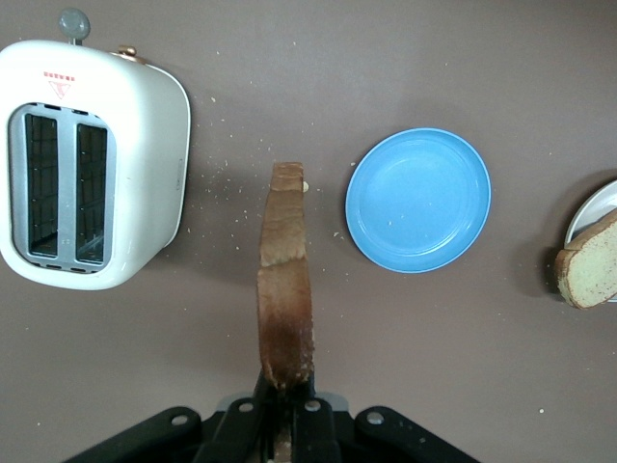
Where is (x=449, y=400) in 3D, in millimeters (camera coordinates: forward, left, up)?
(631, -235, -281)

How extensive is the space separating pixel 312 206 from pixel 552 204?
35.0cm

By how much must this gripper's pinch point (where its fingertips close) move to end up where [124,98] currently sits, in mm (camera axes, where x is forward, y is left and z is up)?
(148, 147, 177)

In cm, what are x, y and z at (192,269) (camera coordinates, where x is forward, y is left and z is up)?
(53.1, 17.0, -4.8)

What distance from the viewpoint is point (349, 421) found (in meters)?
0.116

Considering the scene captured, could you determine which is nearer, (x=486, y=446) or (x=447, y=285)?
(x=447, y=285)

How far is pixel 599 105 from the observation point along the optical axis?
50.0 centimetres

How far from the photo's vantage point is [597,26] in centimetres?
47.0

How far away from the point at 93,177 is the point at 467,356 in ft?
1.920

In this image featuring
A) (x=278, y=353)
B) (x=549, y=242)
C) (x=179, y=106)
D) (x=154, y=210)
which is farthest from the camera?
(x=549, y=242)

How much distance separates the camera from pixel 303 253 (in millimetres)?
149

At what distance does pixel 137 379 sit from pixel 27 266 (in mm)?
304

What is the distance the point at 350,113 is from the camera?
1.582ft

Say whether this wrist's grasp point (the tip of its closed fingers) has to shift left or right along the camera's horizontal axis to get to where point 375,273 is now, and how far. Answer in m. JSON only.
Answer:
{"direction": "right", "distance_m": 0.104}

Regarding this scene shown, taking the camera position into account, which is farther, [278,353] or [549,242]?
[549,242]

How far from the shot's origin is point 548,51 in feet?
1.560

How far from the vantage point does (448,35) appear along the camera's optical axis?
46.2 cm

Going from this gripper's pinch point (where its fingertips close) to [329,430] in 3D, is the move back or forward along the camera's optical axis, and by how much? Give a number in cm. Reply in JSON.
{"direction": "back", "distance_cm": 6.1}

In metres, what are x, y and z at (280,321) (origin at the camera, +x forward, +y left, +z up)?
(0.129, 0.011, -0.030)

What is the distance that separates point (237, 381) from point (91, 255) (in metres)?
0.326

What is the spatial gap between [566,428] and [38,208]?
2.852ft

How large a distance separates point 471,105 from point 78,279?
0.502m

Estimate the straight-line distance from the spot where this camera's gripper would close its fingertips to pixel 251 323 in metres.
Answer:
0.413

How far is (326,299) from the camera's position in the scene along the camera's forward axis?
559 millimetres

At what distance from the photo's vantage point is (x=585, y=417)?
2.172 feet

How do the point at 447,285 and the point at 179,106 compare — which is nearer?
the point at 179,106

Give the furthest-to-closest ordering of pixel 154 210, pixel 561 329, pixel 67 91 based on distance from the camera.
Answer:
pixel 561 329 → pixel 154 210 → pixel 67 91
